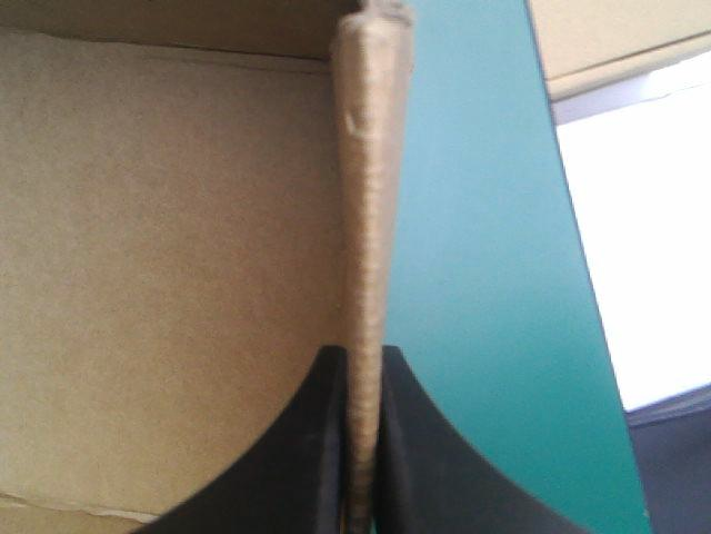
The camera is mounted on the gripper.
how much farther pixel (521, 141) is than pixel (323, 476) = 6.2 in
